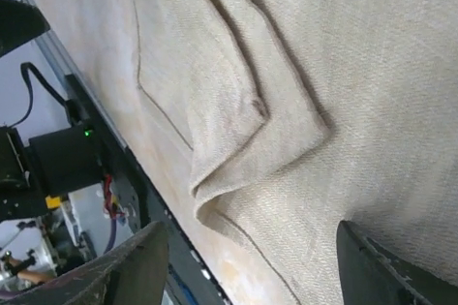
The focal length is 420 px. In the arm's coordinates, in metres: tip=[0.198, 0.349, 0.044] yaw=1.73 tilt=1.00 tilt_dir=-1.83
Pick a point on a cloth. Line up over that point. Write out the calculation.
Cloth: at (410, 86)
Going straight down, the gripper lands at: (310, 205)
Gap right in the picture ~ 0.035 m
Gap up in the picture ~ 0.058 m
Picture right, in the arm's axes = (cos(yaw), sin(yaw)) = (cos(1.73), sin(1.73)) = (-0.159, 0.987)
Picture up, in the arm's axes = (-sin(yaw), cos(yaw)) = (-0.987, -0.159)
Move = gap right * picture right + gap up * picture up = 0.035 * (-0.159, 0.987) + 0.058 * (-0.987, -0.159) = (-0.063, 0.025) m
New position = tip + move = (0.198, 0.349) + (-0.063, 0.025) = (0.135, 0.374) m
Length of the move = sqrt((-0.063)**2 + 0.025**2) = 0.068 m
Lined up to begin with (within 0.02 m)? 0.068 >= 0.02, so no
